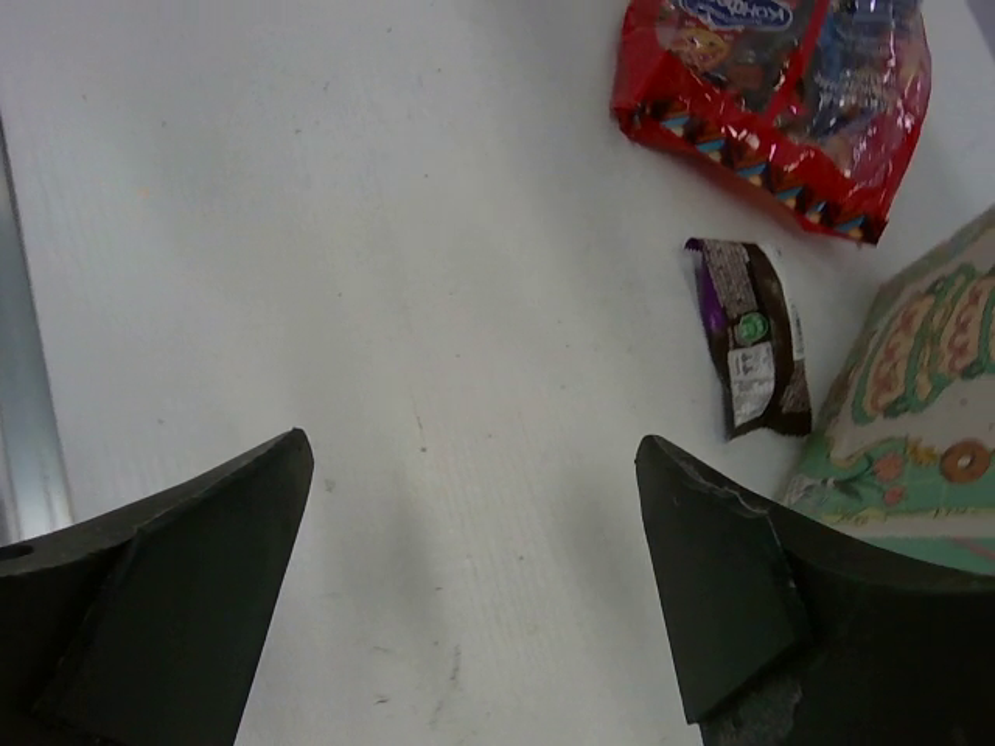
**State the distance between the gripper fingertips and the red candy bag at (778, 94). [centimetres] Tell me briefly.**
Roughly 32.9 cm.

